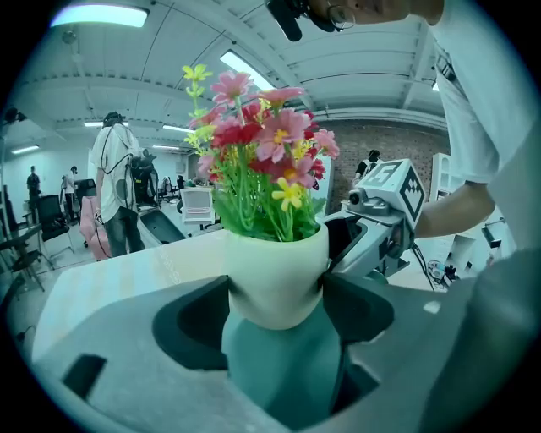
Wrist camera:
At what distance from the camera does pixel <377, 117> appear?
1.74 m
distance from pixel <167, 127> to pixel <186, 113>?
0.67 m
How far is pixel <217, 245> from where the picture was taken?
0.32 m
